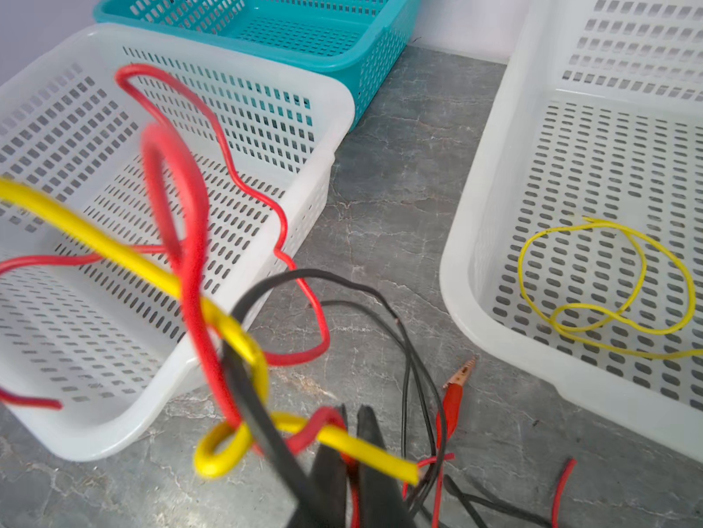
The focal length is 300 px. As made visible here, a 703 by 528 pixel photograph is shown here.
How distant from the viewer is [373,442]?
0.262 feet

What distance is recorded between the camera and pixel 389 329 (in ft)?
0.814

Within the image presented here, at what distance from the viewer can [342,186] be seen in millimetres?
315

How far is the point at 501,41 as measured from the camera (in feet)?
1.238

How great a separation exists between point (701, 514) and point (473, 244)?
20.9 cm

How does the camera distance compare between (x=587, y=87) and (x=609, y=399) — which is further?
(x=587, y=87)

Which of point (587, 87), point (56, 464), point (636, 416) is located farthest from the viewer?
point (587, 87)

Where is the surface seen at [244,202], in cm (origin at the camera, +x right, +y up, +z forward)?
(-11.4, 6.2, 31.5)

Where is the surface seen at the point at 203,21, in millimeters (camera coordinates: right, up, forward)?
(-221, 336, 429)

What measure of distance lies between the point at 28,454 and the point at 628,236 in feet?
1.687

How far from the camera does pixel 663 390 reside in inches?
7.99

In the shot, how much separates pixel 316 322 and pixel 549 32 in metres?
0.316

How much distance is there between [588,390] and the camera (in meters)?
0.124

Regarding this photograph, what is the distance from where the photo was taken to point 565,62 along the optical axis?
0.981 ft

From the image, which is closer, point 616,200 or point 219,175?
point 616,200

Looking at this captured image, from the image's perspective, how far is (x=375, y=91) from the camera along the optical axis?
0.350m

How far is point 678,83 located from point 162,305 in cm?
52.4

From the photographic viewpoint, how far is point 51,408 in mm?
149

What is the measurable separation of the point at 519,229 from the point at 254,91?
261 mm

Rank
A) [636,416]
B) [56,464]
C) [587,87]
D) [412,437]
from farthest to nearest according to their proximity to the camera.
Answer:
1. [587,87]
2. [56,464]
3. [412,437]
4. [636,416]

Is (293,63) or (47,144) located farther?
(47,144)

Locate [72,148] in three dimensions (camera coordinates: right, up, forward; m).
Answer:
(-0.314, 0.122, 0.328)

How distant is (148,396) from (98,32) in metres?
0.377
